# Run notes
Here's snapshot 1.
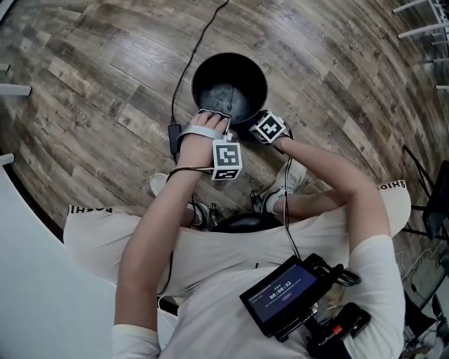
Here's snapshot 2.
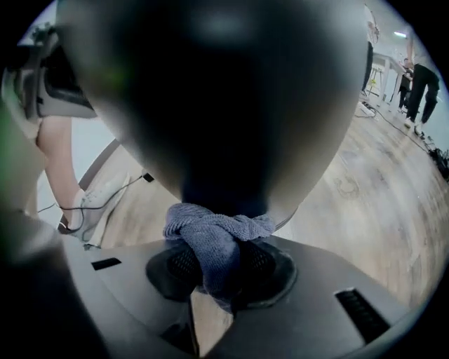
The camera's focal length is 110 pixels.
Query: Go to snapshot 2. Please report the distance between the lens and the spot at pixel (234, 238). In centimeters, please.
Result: 8.0
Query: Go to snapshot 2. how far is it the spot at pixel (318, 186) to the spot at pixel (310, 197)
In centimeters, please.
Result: 3.4
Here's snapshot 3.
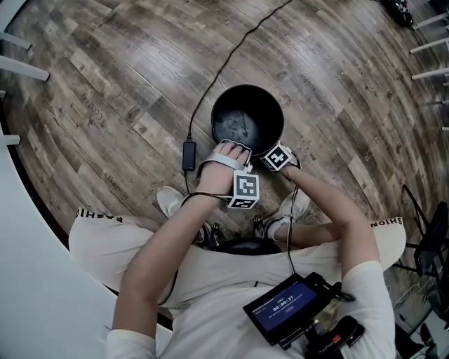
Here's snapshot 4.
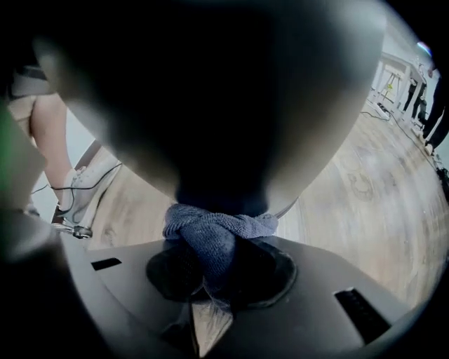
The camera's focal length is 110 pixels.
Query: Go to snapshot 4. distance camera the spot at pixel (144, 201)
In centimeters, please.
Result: 18.6
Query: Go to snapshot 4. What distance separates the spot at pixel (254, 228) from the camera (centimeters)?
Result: 8.3
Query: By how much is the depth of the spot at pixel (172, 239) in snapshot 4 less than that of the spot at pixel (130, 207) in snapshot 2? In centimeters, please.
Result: 17.1
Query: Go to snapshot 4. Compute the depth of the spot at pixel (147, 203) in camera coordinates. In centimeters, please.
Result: 18.2
